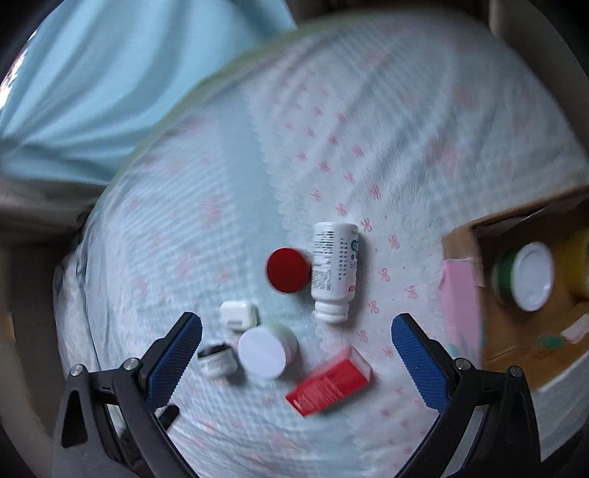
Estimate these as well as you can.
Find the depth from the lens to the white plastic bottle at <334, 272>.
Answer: That's 23 cm.
